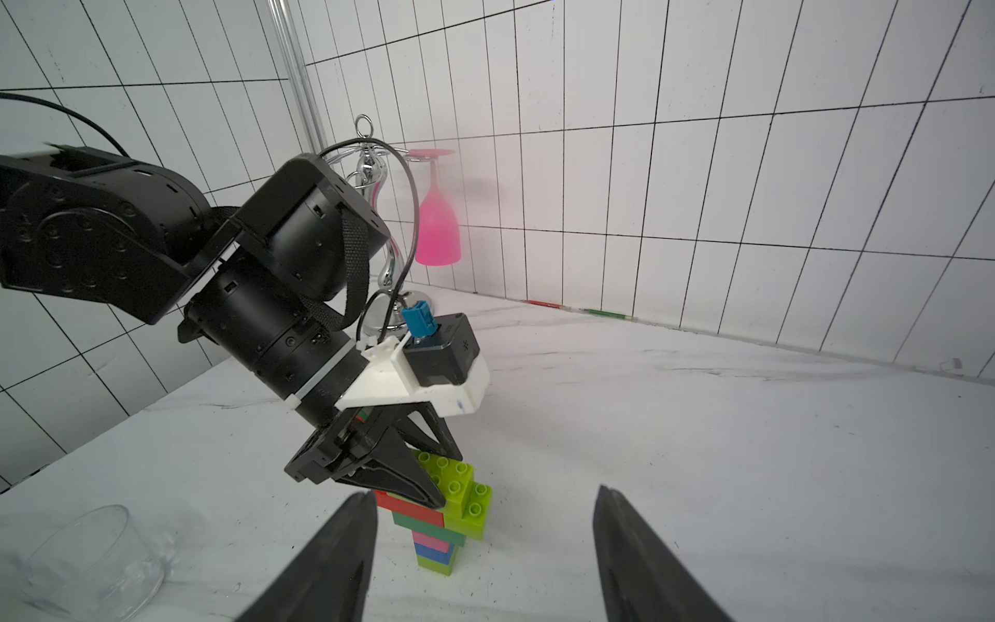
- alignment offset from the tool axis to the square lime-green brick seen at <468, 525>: left: 0.5 inches, down: 6.6 inches
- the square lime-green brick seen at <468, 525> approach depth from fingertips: 4.2 inches
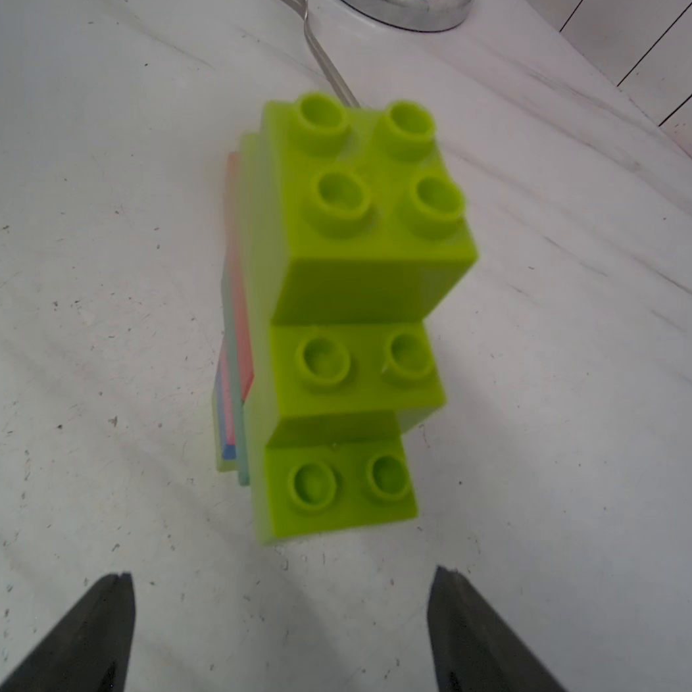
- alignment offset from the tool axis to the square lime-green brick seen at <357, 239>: right: 0.4 inches, up: 2.8 inches
